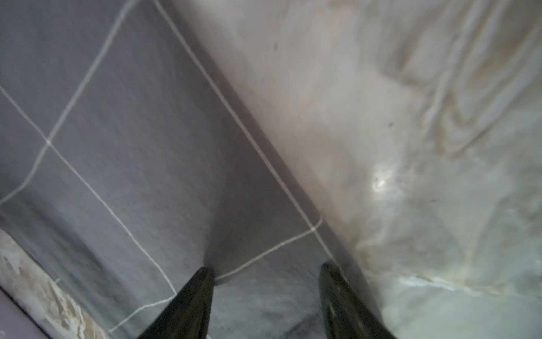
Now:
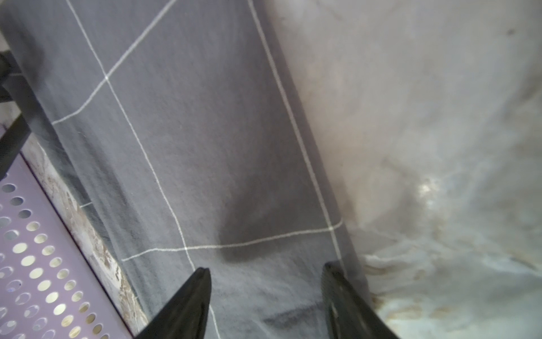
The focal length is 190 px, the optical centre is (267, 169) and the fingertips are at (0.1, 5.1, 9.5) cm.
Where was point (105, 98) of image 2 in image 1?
[52, 163]
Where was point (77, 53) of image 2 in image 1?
[10, 125]
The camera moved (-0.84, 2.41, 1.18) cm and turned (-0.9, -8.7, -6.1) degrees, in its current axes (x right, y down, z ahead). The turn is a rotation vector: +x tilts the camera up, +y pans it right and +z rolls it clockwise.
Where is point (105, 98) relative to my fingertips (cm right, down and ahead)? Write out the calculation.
In image 1: (52, 163)
Lens distortion: small, but non-square pixels can throw off triangulation
Depth ≈ 10.4 cm
Right of the camera ≈ -8.9 cm
Down from the camera ≈ -3.6 cm
From the fingertips = (right, down, depth) − fingertips = (-8.9, -3.6, 10.4) − (0.1, 5.1, 9.5) = (-9.0, -8.7, 0.9) cm
If I closed now, would that point be between the fingertips? no
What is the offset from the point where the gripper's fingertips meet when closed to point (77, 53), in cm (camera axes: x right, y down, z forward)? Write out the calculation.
In image 1: (10, 125)
Lens distortion: small, but non-square pixels can throw off triangulation
Depth ≈ 10.1 cm
Right of the camera ≈ -10.1 cm
Down from the camera ≈ -5.7 cm
From the fingertips = (right, down, depth) − fingertips = (-10.1, -5.7, 10.1) − (0.1, 5.1, 9.5) = (-10.2, -10.8, 0.6) cm
If I closed now, would that point be between the fingertips? no
